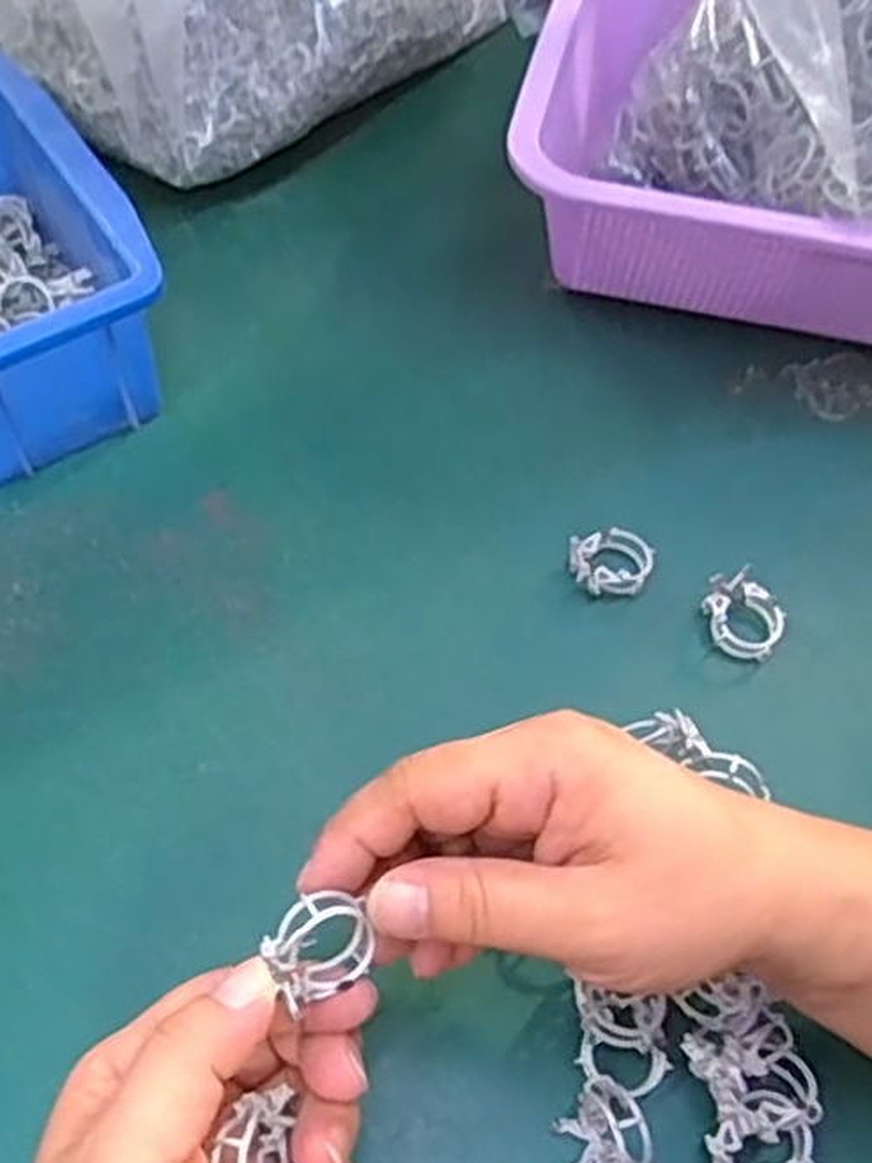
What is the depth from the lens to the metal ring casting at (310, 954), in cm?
26.3
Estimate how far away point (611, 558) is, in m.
0.397
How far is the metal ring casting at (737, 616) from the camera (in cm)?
39.0
